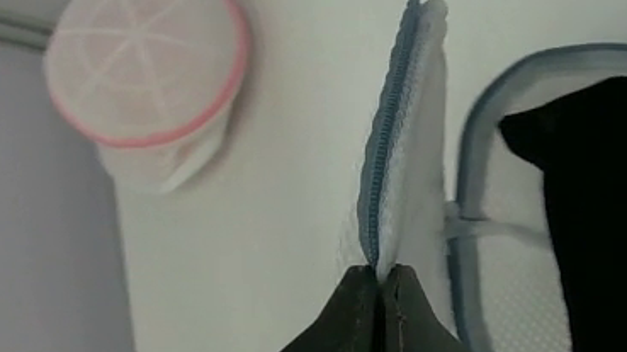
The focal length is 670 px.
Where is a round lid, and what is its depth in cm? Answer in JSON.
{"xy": [148, 51], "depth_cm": 49.9}
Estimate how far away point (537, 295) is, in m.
0.345
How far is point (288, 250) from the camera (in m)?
0.501
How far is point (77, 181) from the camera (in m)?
0.740
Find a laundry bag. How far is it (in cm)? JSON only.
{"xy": [491, 264], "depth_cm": 35.3}
